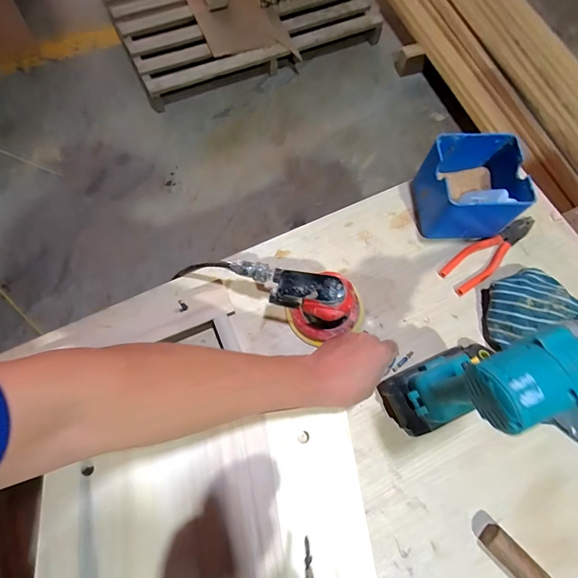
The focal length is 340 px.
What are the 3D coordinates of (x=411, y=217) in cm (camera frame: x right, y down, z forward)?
(20.7, -12.1, 58.0)

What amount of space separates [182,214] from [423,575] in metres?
1.329

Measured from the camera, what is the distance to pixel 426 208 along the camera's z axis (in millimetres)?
541

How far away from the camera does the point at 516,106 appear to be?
1.410 meters

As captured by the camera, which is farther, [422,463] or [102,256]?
[102,256]

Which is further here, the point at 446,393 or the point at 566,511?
the point at 566,511

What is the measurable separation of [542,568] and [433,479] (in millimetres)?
142

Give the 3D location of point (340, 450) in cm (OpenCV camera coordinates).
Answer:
(6.3, 19.9, 42.3)

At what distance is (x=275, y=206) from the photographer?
59.11 inches

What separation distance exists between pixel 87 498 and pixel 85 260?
1112mm

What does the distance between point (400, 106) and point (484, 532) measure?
1.773 m

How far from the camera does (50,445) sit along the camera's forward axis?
0.232 metres

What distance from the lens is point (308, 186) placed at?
1.528 meters

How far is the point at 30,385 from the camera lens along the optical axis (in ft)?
0.732

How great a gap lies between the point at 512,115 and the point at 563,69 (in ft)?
1.376

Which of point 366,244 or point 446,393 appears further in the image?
point 366,244

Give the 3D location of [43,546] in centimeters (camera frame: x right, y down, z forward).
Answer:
(-26.1, 27.4, 36.7)

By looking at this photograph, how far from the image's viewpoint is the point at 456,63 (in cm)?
154.9

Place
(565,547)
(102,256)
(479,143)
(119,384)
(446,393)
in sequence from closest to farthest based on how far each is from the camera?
(119,384) → (446,393) → (565,547) → (479,143) → (102,256)

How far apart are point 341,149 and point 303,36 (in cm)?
60.0

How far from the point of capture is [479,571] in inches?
16.41

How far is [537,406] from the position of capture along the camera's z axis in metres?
0.242

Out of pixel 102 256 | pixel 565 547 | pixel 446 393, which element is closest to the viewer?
pixel 446 393
